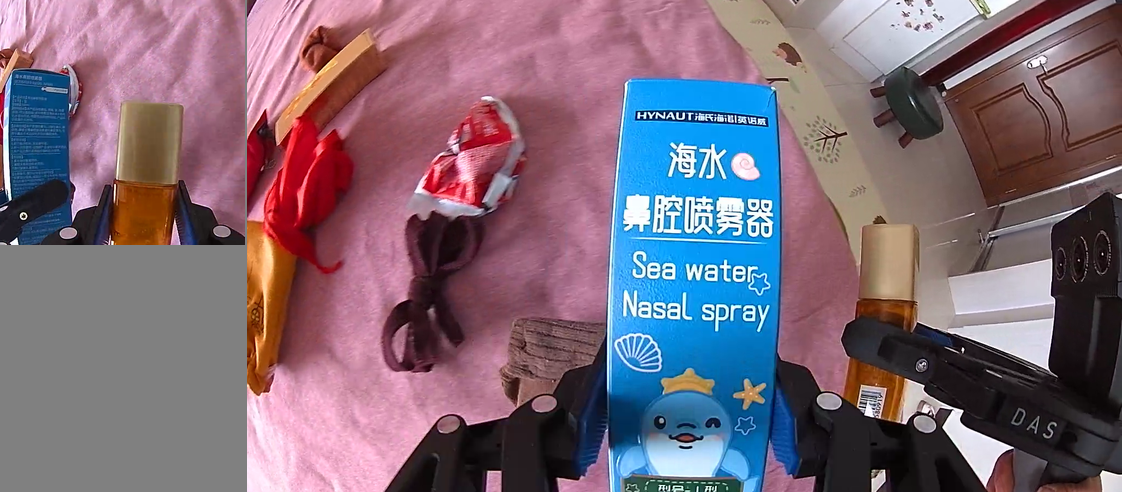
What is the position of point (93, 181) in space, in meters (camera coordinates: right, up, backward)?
(-0.037, -0.074, -0.281)

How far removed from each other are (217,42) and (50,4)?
15.34 inches

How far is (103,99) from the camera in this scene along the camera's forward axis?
29.5 cm

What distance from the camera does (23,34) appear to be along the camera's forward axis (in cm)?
49.5

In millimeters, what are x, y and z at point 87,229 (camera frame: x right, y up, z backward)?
(-14, -41, -82)

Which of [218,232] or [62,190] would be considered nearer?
[218,232]

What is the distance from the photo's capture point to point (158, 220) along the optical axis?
0.094 m

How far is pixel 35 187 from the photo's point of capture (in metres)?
0.144

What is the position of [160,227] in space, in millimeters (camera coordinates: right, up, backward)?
(16, -47, -94)

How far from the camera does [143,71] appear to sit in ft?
0.880

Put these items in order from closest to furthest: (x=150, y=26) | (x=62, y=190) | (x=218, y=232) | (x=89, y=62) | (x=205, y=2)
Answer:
1. (x=218, y=232)
2. (x=62, y=190)
3. (x=205, y=2)
4. (x=150, y=26)
5. (x=89, y=62)

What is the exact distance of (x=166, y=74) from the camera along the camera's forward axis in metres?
0.249

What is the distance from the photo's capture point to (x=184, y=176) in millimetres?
216

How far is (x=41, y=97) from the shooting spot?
15.1 cm

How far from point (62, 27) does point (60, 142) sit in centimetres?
31.3

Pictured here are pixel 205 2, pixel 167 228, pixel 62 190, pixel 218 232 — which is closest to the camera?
pixel 218 232

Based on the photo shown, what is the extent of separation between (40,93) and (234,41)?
0.196 metres

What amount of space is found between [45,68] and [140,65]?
0.208 m

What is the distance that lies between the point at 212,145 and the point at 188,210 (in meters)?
0.132

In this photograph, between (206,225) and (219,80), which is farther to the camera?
(219,80)

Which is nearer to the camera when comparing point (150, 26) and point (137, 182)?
point (137, 182)

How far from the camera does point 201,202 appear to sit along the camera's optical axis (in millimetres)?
197

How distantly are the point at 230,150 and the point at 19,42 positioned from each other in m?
0.514
